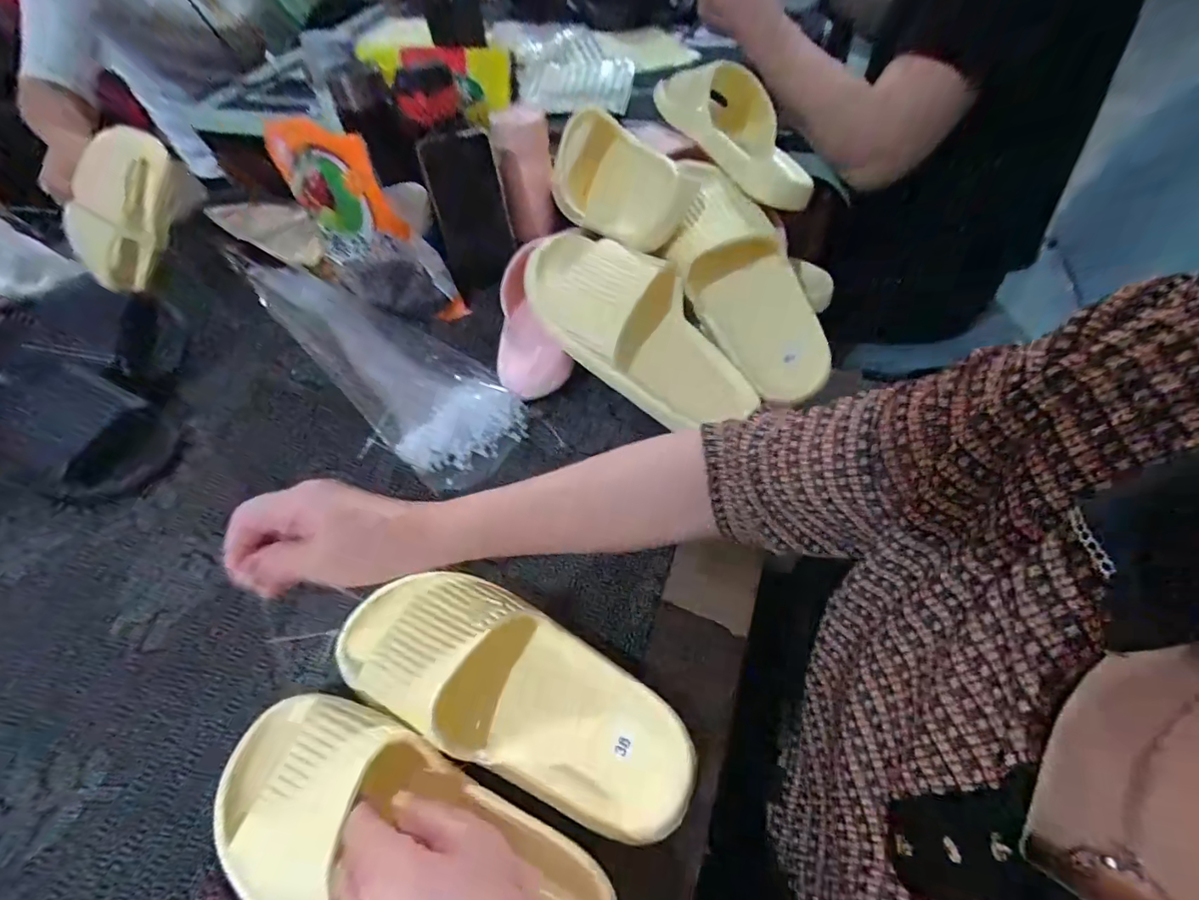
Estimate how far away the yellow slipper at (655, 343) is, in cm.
48.2
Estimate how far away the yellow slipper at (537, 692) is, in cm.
33.3
